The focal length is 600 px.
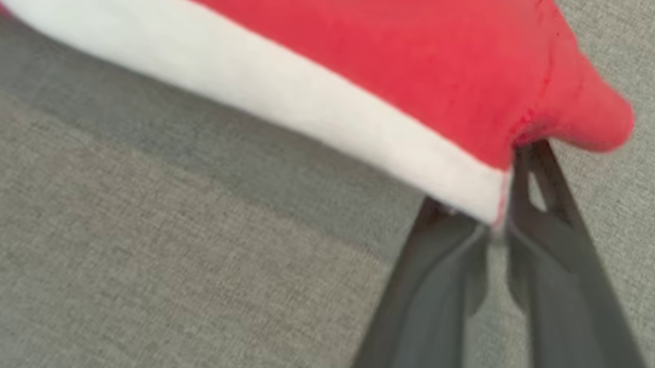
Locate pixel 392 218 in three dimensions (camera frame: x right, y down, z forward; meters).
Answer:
(0.022, 0.012, 0.201)

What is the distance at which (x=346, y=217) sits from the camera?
202 mm

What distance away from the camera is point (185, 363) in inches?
8.01

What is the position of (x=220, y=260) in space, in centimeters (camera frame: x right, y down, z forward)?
(-3.2, 2.3, 20.5)

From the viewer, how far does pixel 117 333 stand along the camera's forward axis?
20.7 cm

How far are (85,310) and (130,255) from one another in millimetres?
20

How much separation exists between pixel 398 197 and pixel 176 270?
7.2 centimetres

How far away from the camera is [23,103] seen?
21.9cm

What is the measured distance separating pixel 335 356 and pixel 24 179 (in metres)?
0.113

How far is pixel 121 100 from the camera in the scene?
21.5 centimetres

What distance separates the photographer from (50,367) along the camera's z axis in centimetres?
20.9

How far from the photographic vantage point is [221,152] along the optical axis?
0.209 meters

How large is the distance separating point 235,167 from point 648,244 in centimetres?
14.2

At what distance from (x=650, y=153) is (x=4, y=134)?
0.217m

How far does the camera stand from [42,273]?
0.694 ft

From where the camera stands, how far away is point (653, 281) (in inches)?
7.48

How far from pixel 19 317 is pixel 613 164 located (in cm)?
19.5

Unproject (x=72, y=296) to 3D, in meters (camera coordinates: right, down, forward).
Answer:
(-0.075, 0.033, 0.210)
